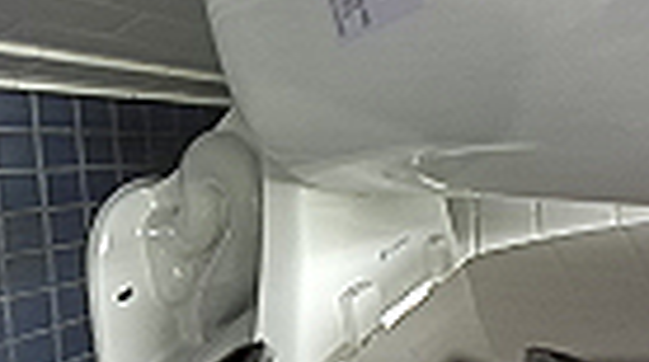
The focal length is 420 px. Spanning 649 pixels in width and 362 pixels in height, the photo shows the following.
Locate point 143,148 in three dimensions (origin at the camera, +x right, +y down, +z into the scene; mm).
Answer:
(-281, -51, 651)

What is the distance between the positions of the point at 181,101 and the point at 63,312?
36.6cm

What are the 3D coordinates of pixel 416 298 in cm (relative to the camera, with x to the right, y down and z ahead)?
(8.9, 11.4, 40.5)

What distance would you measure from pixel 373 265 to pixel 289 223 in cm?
9.9

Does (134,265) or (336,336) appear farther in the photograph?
(134,265)

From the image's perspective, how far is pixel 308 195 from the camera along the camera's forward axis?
12.46 inches

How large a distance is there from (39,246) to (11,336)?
0.11 meters

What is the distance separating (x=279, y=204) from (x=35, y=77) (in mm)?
439

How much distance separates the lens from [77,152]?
0.58 metres

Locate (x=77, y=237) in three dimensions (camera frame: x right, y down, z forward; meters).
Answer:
(-0.335, 0.077, 0.560)

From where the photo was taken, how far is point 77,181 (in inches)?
22.47

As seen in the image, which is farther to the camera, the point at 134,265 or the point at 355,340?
the point at 134,265

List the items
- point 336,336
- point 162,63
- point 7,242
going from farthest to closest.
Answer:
point 162,63 → point 7,242 → point 336,336

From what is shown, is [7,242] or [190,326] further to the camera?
[190,326]

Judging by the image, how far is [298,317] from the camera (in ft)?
0.98

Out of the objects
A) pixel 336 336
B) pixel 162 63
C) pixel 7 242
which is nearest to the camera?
pixel 336 336

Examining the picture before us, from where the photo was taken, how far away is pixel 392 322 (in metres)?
0.36

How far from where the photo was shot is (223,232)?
0.52 metres

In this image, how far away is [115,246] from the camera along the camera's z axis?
57.5cm

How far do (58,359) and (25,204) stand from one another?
204 millimetres

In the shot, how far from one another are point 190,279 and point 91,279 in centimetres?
12.9

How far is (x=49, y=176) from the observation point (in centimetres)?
54.5

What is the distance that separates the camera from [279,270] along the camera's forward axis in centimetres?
30.7
